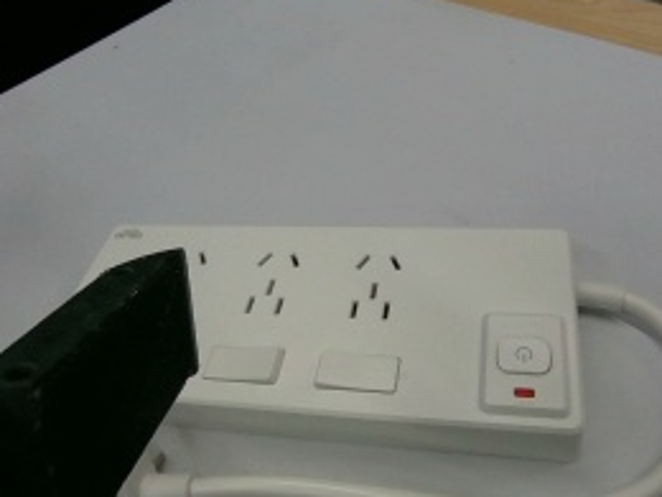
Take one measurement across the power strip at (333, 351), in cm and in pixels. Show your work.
Actual size ≈ 8.6 cm
Edges: (333, 437), (335, 230)
Apparent size = √((335 − 333)² + (437 − 230)²) = 207 px
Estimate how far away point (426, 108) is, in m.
0.334
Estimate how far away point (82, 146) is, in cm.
36.1
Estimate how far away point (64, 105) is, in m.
0.399
